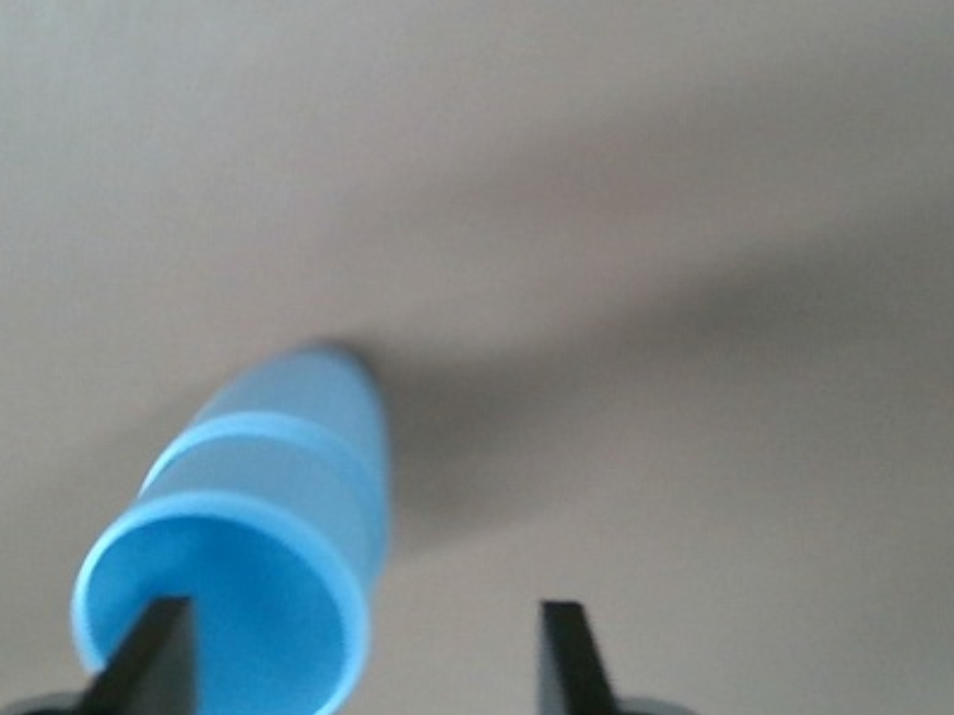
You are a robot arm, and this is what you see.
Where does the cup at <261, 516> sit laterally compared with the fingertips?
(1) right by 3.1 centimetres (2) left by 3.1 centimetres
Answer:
(2)
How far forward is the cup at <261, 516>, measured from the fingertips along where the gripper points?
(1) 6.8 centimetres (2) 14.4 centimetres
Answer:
(1)
